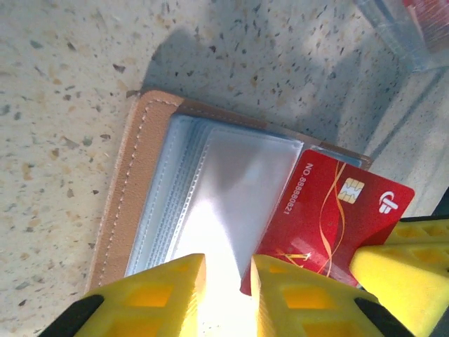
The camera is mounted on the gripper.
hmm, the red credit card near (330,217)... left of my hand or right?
Right.
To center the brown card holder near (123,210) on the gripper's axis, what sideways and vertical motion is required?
Left: 36 mm / up: 18 mm.
